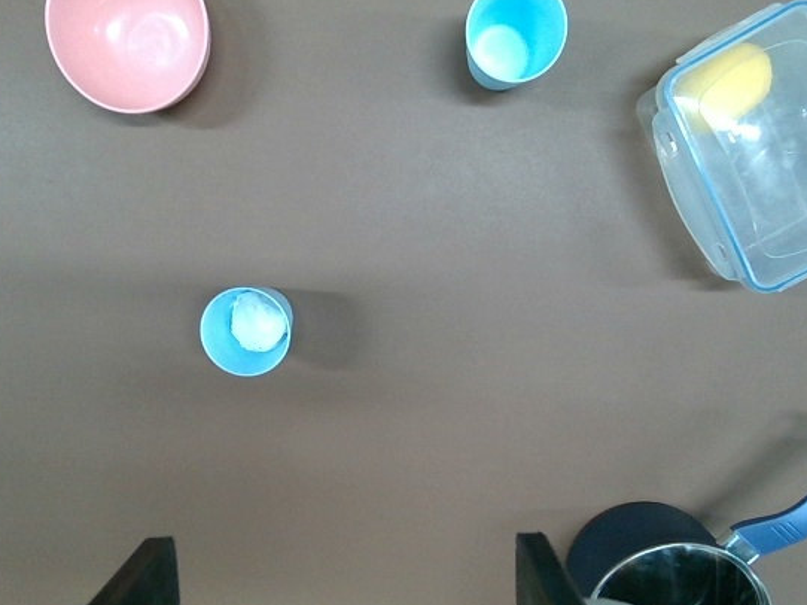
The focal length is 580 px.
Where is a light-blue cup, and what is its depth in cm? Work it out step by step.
Position in the image: (517, 23)
Endpoints: (466, 32), (566, 32)
Size in pixels = 566 - 466 = 100 px
True size ≈ 8.7 cm
Distance from the camera = focal length * true size / size in pixels = 580 * 8.7 / 100 = 50.5 cm
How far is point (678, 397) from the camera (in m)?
0.58
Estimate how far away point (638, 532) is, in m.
0.55
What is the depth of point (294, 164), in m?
0.55
